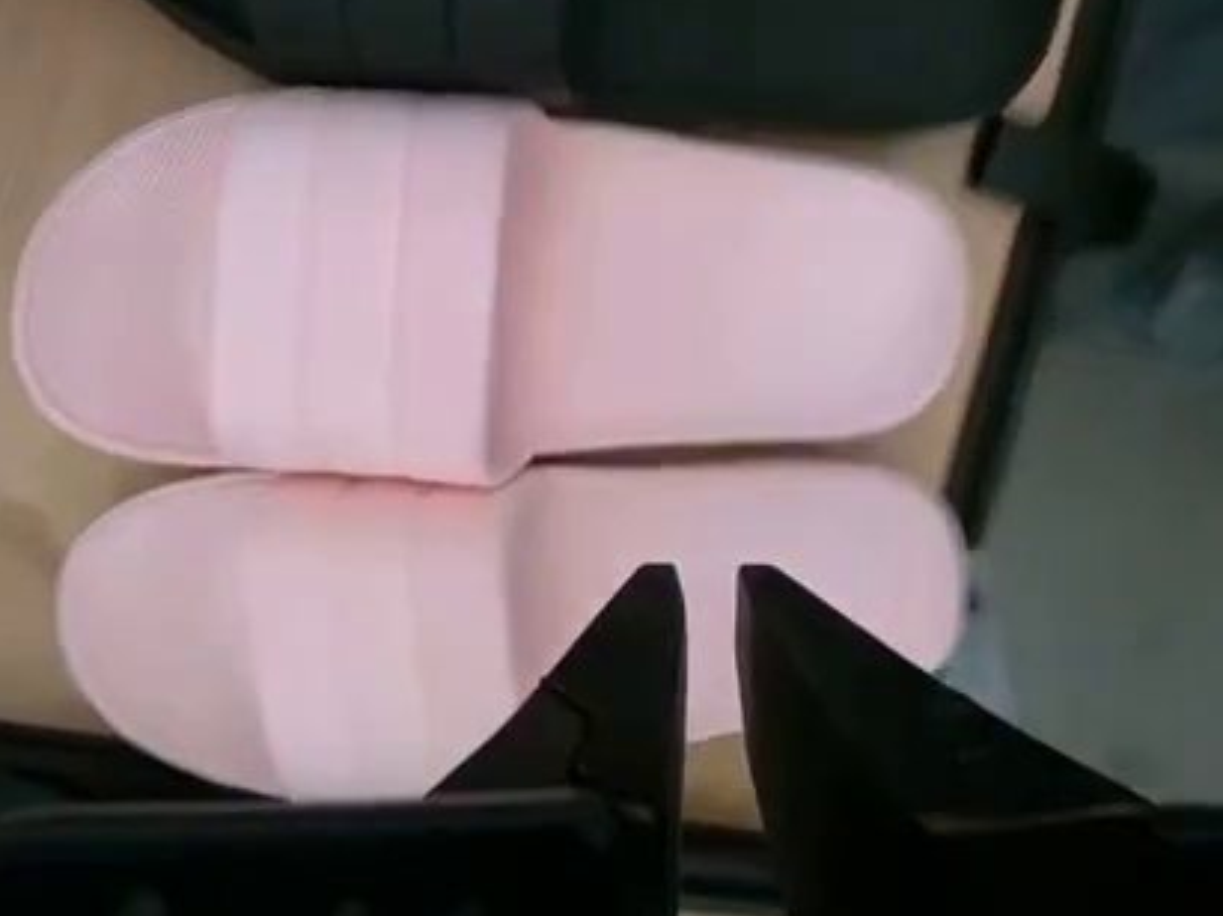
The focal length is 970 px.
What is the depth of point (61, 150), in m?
0.25
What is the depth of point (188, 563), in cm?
25.9
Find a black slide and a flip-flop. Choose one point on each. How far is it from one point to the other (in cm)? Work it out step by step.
Black slide: pixel (682, 4), depth ≈ 24.4 cm
Flip-flop: pixel (418, 286), depth ≈ 24.1 cm
Gap across the image ≈ 9.8 cm
Depth gap = 24.4 − 24.1 = 0.3 cm
Total distance = √(gap across the image² + depth gap²) = √(9.8² + 0.3²) = 9.8 cm
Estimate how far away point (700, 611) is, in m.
0.28
